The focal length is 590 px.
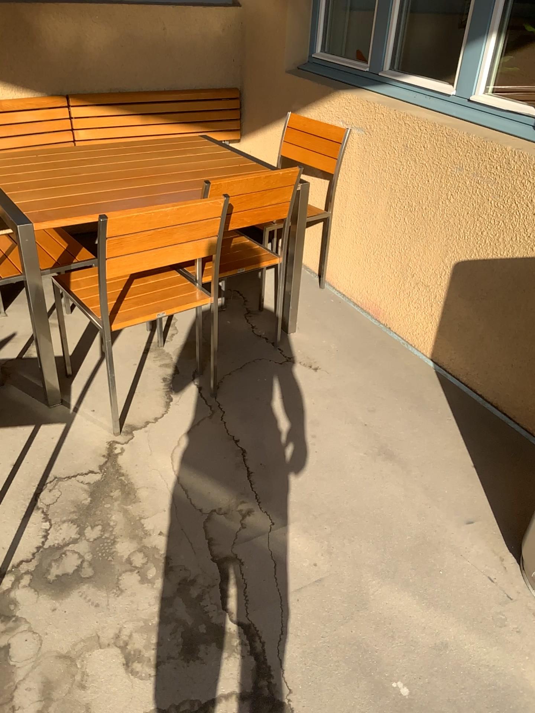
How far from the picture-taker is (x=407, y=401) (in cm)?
251

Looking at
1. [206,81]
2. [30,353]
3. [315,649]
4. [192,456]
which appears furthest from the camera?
[206,81]

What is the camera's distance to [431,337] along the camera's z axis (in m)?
2.73

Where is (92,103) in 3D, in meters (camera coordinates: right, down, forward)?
(-1.01, -1.44, 3.39)

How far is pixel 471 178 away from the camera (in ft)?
7.64

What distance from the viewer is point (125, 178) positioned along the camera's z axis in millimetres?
2420

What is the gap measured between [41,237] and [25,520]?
121 cm

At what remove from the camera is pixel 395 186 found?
8.96 ft

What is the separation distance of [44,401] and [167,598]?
1052 mm

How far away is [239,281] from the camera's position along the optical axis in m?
3.28

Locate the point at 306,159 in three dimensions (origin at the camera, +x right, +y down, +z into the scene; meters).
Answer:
(0.20, -1.04, 3.17)

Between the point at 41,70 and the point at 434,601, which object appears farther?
the point at 41,70

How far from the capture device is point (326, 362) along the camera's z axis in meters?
2.73

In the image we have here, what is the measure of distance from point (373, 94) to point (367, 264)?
80 cm

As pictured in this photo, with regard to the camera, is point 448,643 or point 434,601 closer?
point 448,643

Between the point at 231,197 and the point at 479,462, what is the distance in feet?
4.37

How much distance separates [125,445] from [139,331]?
0.79m

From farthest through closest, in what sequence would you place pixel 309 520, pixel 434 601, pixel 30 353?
pixel 30 353 → pixel 309 520 → pixel 434 601

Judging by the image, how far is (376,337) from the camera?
294 centimetres

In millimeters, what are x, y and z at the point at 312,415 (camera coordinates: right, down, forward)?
(175, 244, 2398)

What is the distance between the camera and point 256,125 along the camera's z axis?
3.69 metres

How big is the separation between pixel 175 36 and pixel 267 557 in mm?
3089

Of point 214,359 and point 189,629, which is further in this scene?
point 214,359
